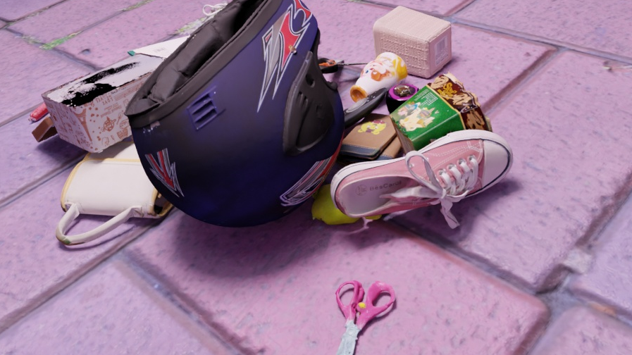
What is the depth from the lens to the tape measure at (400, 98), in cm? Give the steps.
Edges: (387, 110), (417, 87)
Actual size across the line of sight ≈ 5.9 cm
Size in pixels = √((417 - 387)² + (110 - 87)²) = 38 px
Focal length ≈ 650 px
Distance from the camera = focal length · actual size / size in pixels = 650 · 5.9 / 38 = 100.9 cm
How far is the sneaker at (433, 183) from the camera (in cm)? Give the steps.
Edges: (335, 205), (511, 149)
Actual size across the line of sight ≈ 22.4 cm
Size in pixels = √((511 - 335)² + (205 - 149)²) = 185 px
Distance from the camera = focal length · actual size / size in pixels = 650 · 22.4 / 185 = 78.7 cm
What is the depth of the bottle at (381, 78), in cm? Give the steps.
Edges: (349, 93), (404, 62)
Actual size across the line of sight ≈ 10.4 cm
Size in pixels = √((404 - 349)² + (93 - 62)²) = 63 px
Distance from the camera = focal length · actual size / size in pixels = 650 · 10.4 / 63 = 107.3 cm
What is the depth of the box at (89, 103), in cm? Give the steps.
Edges: (35, 138), (161, 59)
Actual size across the line of sight ≈ 23.9 cm
Size in pixels = √((161 - 35)² + (138 - 59)²) = 149 px
Distance from the camera = focal length · actual size / size in pixels = 650 · 23.9 / 149 = 104.3 cm
